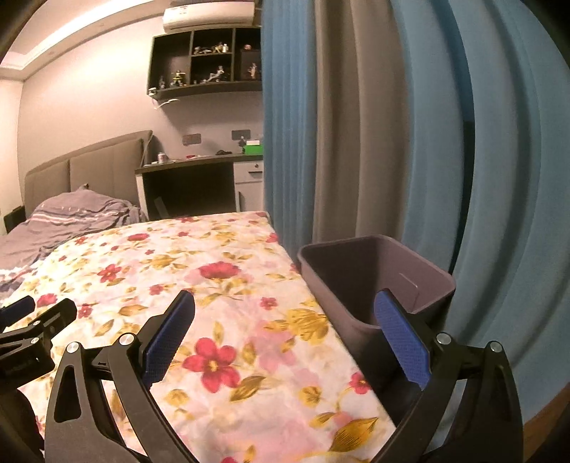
Query: Determine whether the grey-purple plastic bin near <377, 281> is located at a distance greater than 100 cm from the camera.
Result: No
Query: What's the camera's distance to the bedspread near <200, 285> (cm)? Just the number.
Result: 37.5
Query: Please tell me the depth of the surface at <147, 109> as seen from the camera. Report lengths in cm. Just the number.
Result: 153.0
